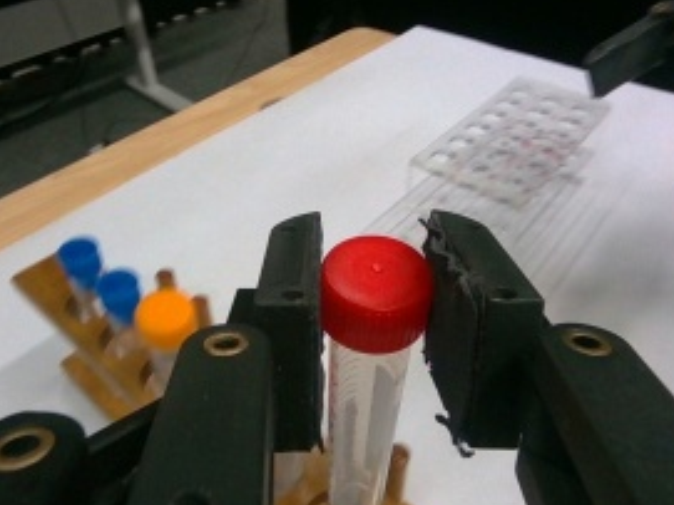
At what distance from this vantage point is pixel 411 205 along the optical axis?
0.44 meters

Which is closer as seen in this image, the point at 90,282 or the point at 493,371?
the point at 493,371

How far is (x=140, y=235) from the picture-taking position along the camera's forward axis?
0.41 m

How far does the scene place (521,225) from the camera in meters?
0.42

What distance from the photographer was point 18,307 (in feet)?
1.18

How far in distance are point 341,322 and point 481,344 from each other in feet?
0.08

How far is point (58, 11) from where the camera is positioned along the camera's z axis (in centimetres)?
159.4

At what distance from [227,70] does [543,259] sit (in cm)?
189.2

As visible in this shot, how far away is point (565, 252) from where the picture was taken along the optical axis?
15.54 inches

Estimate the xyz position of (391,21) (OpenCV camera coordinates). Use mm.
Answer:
(146, -618, 1433)

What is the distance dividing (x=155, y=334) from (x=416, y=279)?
12.3 centimetres

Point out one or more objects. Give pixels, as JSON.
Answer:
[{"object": "clear well plate", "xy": [518, 143]}]

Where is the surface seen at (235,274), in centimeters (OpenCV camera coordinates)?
(-7.2, 1.6, 38.1)

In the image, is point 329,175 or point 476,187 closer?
point 476,187

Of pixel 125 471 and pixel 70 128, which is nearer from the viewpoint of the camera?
pixel 125 471

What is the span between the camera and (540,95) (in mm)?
423

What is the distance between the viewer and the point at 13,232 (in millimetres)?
446

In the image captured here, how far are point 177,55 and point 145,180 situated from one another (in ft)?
6.26
